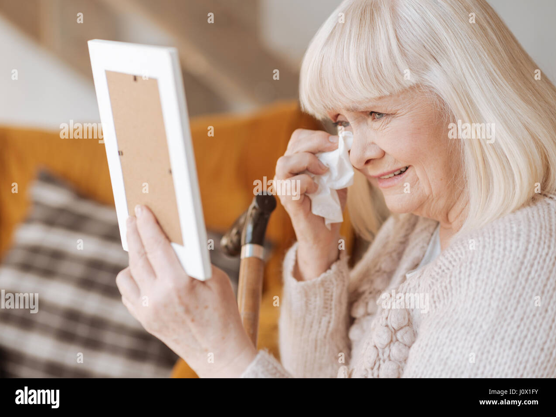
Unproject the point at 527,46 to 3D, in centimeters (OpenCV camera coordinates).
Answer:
(76, -49, 165)

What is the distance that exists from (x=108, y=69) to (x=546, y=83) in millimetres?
630

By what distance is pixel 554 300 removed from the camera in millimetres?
660

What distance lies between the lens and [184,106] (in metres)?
0.57

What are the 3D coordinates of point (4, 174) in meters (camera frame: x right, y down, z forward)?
(-1.07, -0.13, 2.12)

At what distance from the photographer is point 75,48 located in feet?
7.75

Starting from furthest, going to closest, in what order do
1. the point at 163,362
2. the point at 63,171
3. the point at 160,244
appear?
the point at 63,171
the point at 163,362
the point at 160,244

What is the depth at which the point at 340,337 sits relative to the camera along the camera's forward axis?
1.06 m

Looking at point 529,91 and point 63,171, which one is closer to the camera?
point 529,91

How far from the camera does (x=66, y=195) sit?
6.38 feet

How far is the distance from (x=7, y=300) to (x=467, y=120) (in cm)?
170

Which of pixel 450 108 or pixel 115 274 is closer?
pixel 450 108

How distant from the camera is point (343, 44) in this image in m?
0.79

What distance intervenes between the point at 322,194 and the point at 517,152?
33cm

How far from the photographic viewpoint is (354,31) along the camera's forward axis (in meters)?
0.79

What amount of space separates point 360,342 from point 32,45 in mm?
2213

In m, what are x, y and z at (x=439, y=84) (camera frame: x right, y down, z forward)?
(0.23, -0.18, 0.77)

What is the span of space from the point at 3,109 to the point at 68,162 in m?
0.77

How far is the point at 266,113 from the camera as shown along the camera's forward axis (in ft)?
5.96

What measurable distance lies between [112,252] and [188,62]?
3.10ft

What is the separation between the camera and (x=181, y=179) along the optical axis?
60cm

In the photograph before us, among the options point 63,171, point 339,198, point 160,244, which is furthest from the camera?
point 63,171

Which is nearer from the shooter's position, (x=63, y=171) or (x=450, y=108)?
(x=450, y=108)
